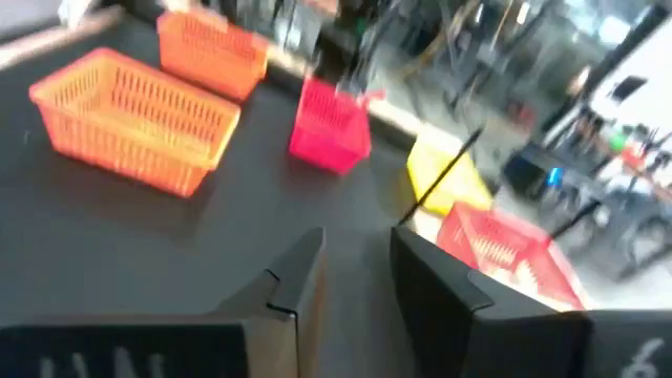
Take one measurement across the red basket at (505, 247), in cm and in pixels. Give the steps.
Real size: about 16.5 cm
Opposite edges: (445, 218), (580, 284)
Apparent size = sqrt((580 - 445)^2 + (284 - 218)^2) = 150 px
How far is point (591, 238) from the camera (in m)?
2.924
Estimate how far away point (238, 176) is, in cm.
40.3
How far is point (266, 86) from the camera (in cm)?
61.4
